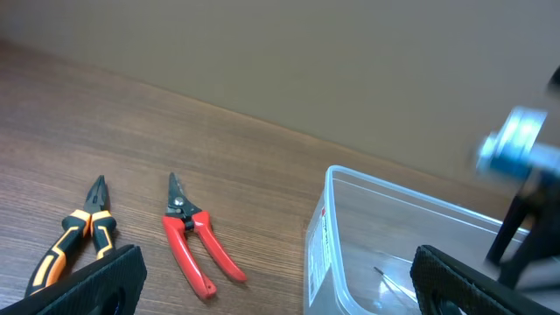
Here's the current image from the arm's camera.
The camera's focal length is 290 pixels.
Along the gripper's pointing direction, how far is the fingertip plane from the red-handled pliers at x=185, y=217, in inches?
Around 7.0 inches to go.

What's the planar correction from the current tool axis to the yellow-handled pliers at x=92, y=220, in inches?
It's 6.8 inches left and 3.7 inches down in the gripper's frame.

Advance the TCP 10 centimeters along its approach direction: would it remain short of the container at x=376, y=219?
Yes.

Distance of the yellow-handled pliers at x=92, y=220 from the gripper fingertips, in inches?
9.4 inches away.

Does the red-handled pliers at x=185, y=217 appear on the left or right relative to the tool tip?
That's left.

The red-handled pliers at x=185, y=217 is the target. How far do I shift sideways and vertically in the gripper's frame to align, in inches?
In the gripper's own frame, pointing the fingers straight at the red-handled pliers at x=185, y=217 calls for a shift of 4.0 inches left and 4.8 inches down.

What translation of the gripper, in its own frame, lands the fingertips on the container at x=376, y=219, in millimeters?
The fingertips will meet the container at x=376, y=219 after a gripper-frame move of 118 millimeters right, 149 millimeters down and 210 millimeters forward.

